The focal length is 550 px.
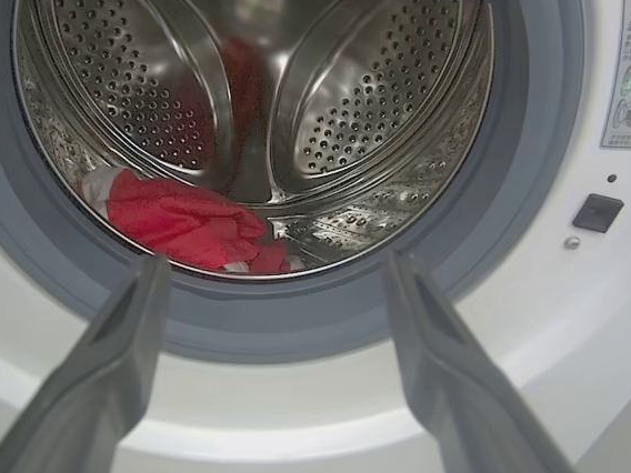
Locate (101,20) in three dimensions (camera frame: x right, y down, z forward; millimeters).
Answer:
(-254, -257, 635)

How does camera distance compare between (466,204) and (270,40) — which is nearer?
(466,204)

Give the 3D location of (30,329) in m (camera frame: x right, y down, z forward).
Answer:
(-0.192, 0.063, 0.357)

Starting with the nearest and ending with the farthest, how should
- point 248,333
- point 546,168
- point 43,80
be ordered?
1. point 546,168
2. point 248,333
3. point 43,80

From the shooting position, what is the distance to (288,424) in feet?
1.365

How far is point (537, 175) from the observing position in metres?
0.318

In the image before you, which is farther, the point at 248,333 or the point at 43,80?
the point at 43,80

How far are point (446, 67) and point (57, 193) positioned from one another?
50.7 centimetres

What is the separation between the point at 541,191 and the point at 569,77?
0.220 ft

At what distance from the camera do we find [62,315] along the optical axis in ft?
1.158

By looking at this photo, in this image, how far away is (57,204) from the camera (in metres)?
0.372

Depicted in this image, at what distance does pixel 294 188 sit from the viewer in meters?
0.754

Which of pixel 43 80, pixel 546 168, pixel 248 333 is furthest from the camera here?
pixel 43 80

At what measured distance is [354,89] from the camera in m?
0.699

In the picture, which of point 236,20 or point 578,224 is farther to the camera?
point 236,20

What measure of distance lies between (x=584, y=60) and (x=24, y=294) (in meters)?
0.356

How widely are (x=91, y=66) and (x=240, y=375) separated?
0.466 m

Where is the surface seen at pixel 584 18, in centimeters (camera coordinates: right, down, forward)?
(13.3, -10.8, 27.5)

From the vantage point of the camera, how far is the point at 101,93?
0.674m

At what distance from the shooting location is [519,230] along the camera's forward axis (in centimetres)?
33.9

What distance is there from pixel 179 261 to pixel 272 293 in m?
0.083

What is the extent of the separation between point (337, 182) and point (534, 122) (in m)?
0.459

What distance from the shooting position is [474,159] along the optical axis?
36.0 centimetres
